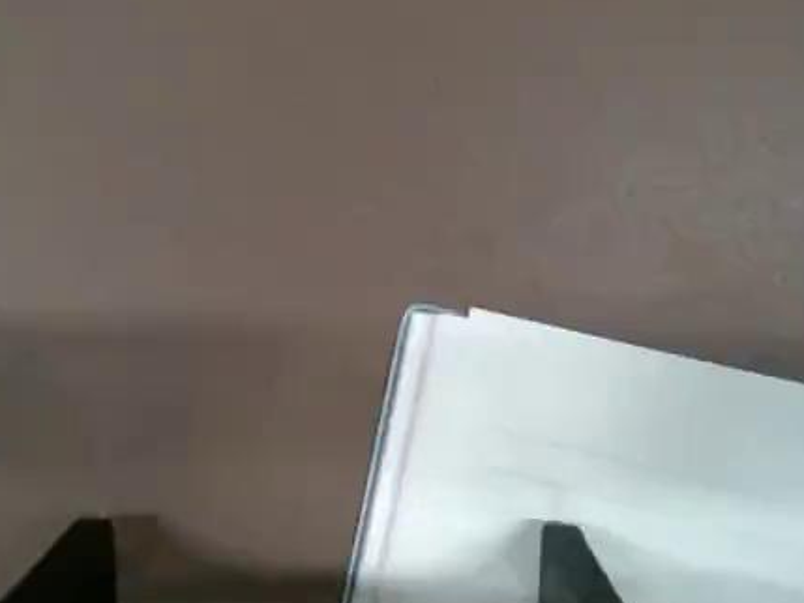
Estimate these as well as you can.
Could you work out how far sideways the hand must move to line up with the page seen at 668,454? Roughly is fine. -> 0.07 m right.
